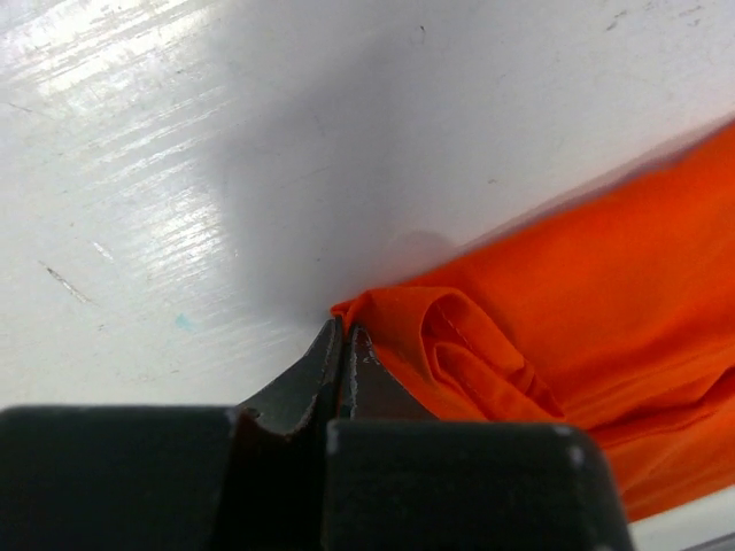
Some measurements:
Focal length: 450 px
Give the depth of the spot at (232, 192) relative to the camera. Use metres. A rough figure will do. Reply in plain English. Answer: Around 0.12 m.
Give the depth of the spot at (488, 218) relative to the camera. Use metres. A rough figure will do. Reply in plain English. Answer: Around 0.14 m.
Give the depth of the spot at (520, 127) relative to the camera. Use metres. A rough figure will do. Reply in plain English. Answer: Around 0.12 m.
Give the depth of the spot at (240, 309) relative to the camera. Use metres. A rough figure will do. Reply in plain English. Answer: Around 0.14 m.
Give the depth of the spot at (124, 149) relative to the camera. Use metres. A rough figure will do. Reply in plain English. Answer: Around 0.11 m.
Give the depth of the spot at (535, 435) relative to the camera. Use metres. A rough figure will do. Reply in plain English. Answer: Around 0.03 m.
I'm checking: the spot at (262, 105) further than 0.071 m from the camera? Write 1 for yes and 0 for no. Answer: 1
